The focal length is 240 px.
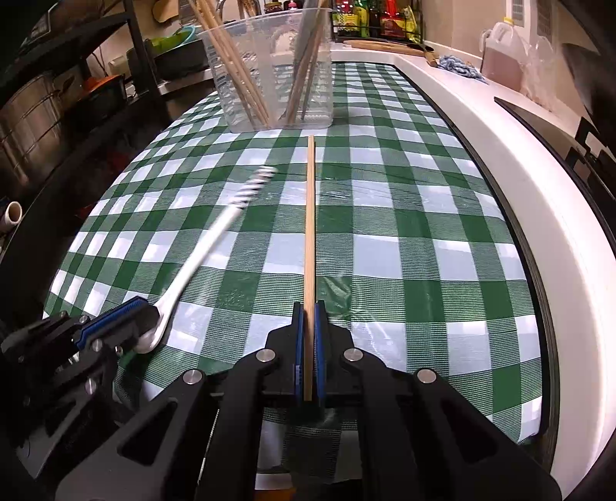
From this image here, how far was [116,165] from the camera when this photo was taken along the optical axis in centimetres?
56.8

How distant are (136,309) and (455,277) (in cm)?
20.2

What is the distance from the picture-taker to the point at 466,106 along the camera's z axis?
0.187 m

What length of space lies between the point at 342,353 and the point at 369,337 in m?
0.045

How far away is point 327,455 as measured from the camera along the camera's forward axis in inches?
3.24

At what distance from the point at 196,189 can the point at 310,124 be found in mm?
157

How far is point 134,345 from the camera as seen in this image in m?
0.104

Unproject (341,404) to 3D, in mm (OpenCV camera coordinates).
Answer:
(11, 50, 66)

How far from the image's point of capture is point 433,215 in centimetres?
16.3

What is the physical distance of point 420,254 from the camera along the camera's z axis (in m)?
0.145

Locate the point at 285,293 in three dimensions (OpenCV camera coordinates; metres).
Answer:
(-0.013, 0.024, 0.139)

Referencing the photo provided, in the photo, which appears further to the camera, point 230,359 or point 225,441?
point 230,359

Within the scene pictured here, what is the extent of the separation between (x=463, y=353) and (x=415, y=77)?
0.489 metres

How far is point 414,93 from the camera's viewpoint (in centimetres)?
34.8

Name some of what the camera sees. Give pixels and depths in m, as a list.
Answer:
- brush [208,246]: 0.165 m
- container [269,73]: 0.210 m
- single wooden chopstick [310,215]: 0.167 m

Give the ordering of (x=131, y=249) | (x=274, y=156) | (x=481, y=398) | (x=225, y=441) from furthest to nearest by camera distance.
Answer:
(x=274, y=156), (x=131, y=249), (x=481, y=398), (x=225, y=441)

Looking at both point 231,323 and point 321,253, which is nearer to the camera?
point 231,323

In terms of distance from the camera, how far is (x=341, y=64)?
515mm
